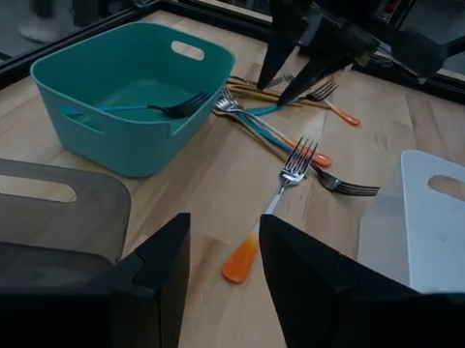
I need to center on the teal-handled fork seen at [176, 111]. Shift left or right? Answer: left
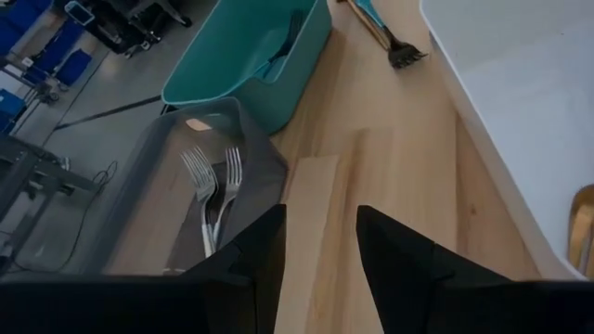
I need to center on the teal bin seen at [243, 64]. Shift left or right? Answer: left
